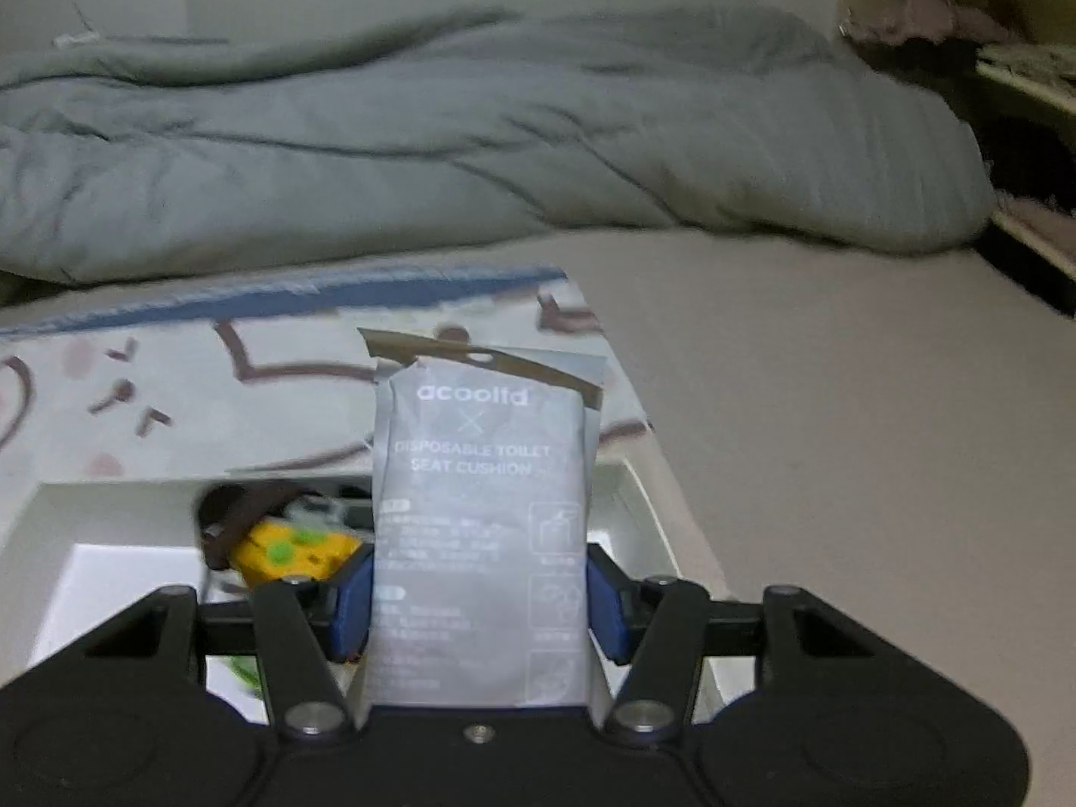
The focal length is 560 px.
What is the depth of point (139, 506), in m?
0.249
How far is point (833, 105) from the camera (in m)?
0.644
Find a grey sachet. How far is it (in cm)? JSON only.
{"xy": [483, 534], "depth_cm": 12.3}
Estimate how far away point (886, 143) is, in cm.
61.8
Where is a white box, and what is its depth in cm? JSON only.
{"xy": [94, 497], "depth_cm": 24.2}
